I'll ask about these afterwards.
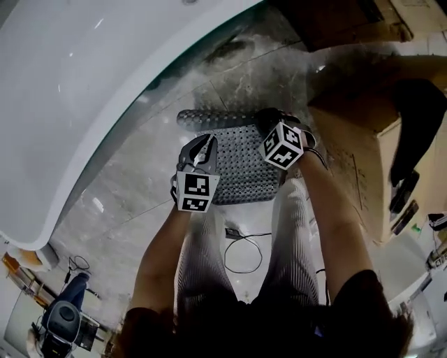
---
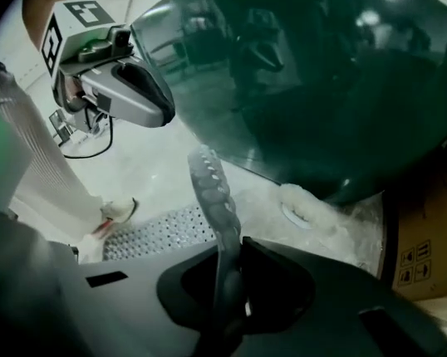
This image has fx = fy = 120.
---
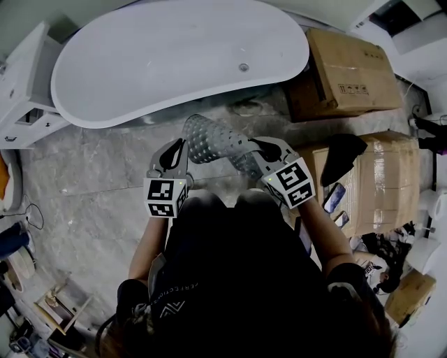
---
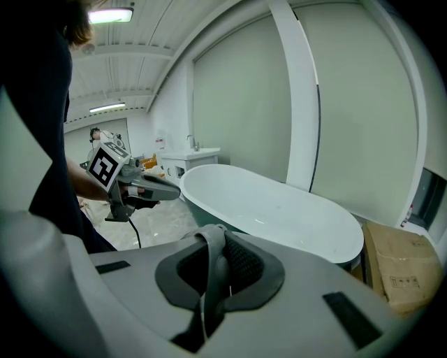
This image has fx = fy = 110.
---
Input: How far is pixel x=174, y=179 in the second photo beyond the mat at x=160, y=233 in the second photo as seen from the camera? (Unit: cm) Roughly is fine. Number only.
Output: 15
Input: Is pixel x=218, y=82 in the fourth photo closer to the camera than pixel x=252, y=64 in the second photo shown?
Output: No.
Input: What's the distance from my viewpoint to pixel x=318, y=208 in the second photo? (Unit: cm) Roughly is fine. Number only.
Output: 25
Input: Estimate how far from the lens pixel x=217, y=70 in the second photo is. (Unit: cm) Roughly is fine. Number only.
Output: 22
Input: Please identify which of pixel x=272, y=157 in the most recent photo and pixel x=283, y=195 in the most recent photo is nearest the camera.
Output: pixel x=283, y=195 in the most recent photo
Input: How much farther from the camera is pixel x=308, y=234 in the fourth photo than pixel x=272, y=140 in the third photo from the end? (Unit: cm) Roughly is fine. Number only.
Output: 30
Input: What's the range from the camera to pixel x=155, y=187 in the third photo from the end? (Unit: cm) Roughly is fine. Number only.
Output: 50
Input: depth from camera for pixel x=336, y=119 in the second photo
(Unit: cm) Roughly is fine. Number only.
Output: 15
